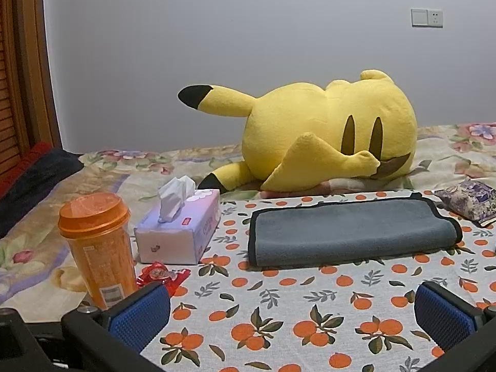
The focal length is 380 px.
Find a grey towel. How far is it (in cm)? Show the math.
Pixel: (343, 231)
Opposite edges: (248, 241), (453, 219)
Span in the image = √((453 - 248)² + (241 - 219)²) = 206 px
Physical span ≈ 30.0 cm
Depth = focal length · physical span / span in the image = 380 · 30.0 / 206 = 55.3 cm
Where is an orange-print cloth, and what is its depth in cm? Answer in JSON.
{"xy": [318, 326], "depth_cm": 39.1}
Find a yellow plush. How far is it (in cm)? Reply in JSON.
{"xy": [306, 135], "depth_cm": 70.5}
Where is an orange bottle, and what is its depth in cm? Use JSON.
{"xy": [93, 220], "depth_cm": 35.4}
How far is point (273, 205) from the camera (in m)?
0.711
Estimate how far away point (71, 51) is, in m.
1.678
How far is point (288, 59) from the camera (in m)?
1.778
